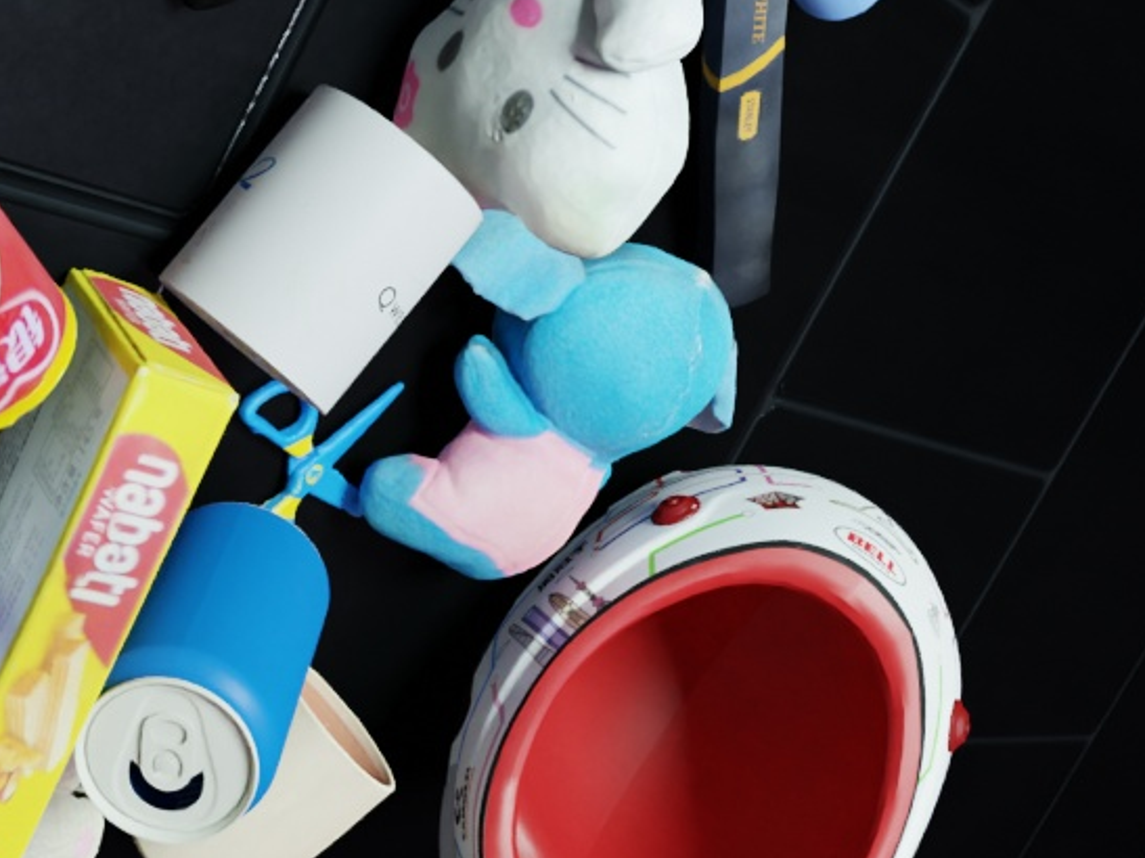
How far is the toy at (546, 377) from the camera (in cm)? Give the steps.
Edges: (634, 244), (490, 580)
Physical size ≈ 17.0 cm
Apparent size = √((634 − 490)² + (580 − 244)²) = 366 px
Focal length ≈ 1920 px
Distance from the camera = focal length × physical size ÷ apparent size = 1920 × 17.0 ÷ 366 = 89.2 cm
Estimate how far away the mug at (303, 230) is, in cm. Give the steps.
Edges: (408, 136), (237, 350)
Physical size ≈ 10.8 cm
Apparent size = √((408 − 237)² + (350 − 136)²) = 274 px
Distance from the camera = focal length × physical size ÷ apparent size = 1920 × 10.8 ÷ 274 = 75.7 cm
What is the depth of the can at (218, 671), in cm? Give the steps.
Edges: (289, 518), (131, 836)
Physical size ≈ 14.1 cm
Apparent size = √((289 − 131)² + (836 − 518)²) = 355 px
Distance from the camera = focal length × physical size ÷ apparent size = 1920 × 14.1 ÷ 355 = 76.3 cm
